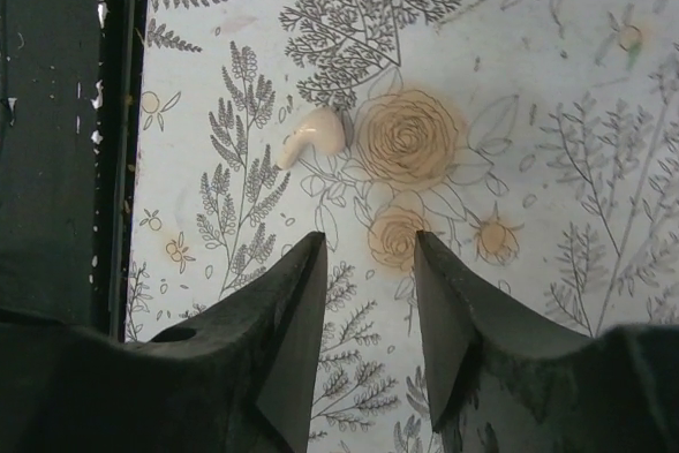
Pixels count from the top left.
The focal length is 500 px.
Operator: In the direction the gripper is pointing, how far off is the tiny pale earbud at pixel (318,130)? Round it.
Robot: 2 in
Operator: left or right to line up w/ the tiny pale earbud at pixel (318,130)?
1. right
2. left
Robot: 2
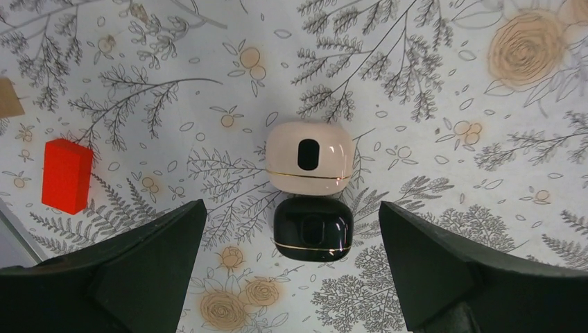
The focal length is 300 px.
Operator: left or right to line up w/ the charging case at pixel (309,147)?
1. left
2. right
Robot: 2
